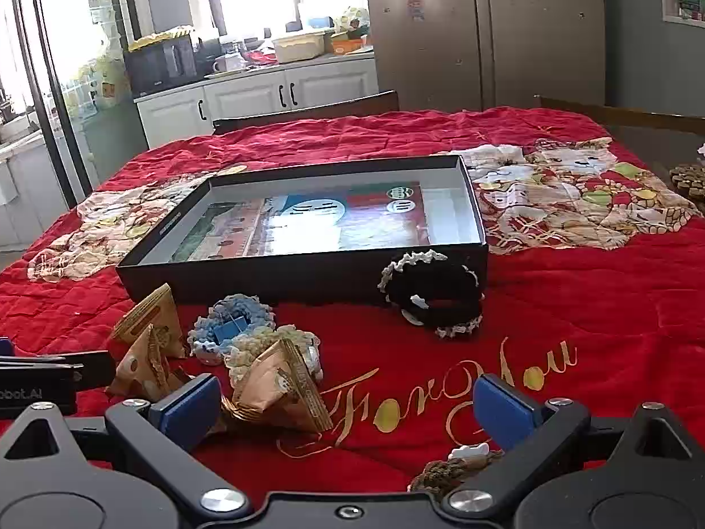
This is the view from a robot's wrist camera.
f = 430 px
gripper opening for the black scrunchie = 5.1 centimetres.
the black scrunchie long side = 7.2 centimetres.
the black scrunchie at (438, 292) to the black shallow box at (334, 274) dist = 7.8 centimetres.
